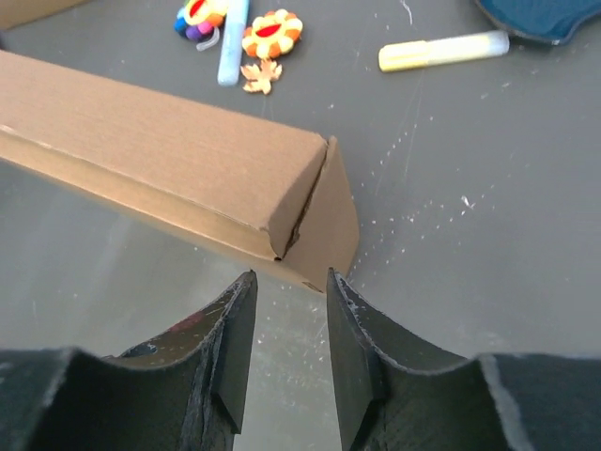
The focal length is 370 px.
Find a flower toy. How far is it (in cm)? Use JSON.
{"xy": [274, 33], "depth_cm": 38.7}
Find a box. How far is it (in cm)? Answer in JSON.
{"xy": [251, 188], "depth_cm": 15.1}
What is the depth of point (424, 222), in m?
0.325
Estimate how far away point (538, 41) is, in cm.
31.7
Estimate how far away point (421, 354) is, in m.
0.071
